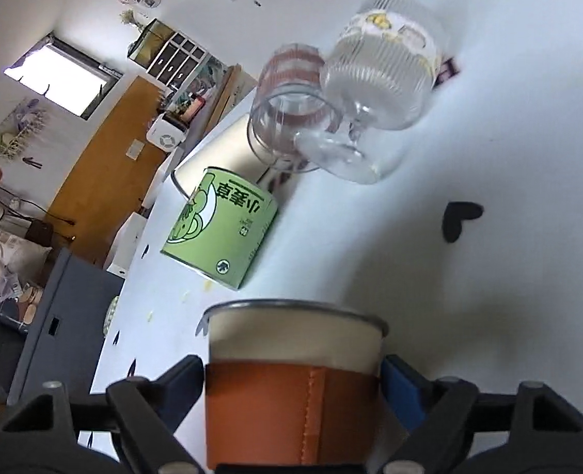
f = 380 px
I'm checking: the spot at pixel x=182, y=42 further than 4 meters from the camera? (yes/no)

no

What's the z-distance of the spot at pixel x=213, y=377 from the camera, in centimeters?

about 12.3 centimeters

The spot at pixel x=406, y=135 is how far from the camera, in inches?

about 9.8 inches

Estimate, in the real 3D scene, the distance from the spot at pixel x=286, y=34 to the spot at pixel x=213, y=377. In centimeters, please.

about 266.8 centimeters

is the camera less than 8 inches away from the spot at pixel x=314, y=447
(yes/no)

yes

